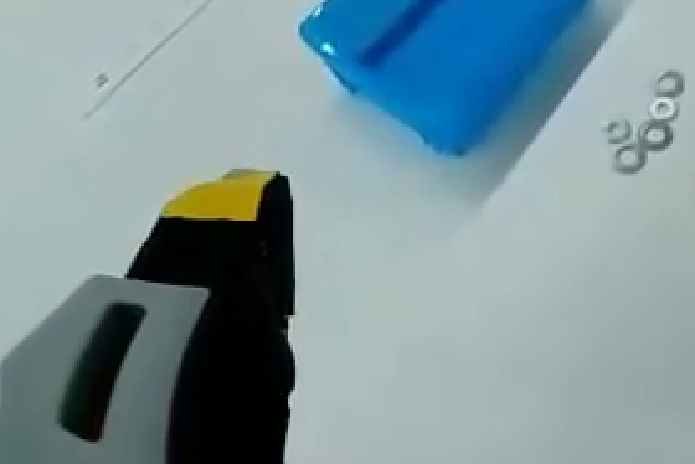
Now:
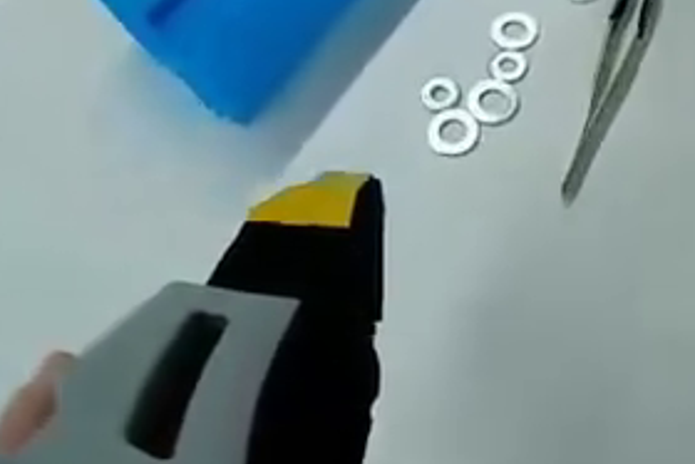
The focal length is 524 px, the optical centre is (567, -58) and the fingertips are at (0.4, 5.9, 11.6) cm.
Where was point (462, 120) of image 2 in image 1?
[632, 148]
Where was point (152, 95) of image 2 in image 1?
[369, 131]
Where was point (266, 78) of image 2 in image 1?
[476, 119]
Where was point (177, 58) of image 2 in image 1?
[395, 102]
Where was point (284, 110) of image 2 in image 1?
[492, 144]
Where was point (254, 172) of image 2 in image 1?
[468, 193]
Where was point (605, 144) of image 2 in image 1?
out of view
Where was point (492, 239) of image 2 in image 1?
[655, 232]
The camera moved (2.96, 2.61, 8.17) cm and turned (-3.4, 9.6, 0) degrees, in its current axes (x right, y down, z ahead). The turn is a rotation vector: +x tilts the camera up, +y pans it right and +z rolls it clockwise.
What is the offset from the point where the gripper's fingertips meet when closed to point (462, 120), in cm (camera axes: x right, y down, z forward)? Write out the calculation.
In image 1: (632, 148)
Lens distortion: too large to triangulate
Estimated depth ≈ 18.4 cm
Right of the camera ≈ -3.9 cm
Down from the camera ≈ 6.6 cm
Offset = (right, down, depth) - fingertips = (-3.9, 6.6, 18.4) - (0.4, 5.9, 11.6) = (-4.3, 0.7, 6.8) cm
Would the fingertips close on that exact spot? no
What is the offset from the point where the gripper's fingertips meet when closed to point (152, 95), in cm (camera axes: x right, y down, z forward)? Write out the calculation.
In image 1: (369, 131)
Lens distortion: too large to triangulate
Estimated depth ≈ 17.9 cm
Right of the camera ≈ -19.3 cm
Down from the camera ≈ 7.1 cm
Offset = (right, down, depth) - fingertips = (-19.3, 7.1, 17.9) - (0.4, 5.9, 11.6) = (-19.7, 1.2, 6.3) cm
Would the fingertips close on that exact spot? no
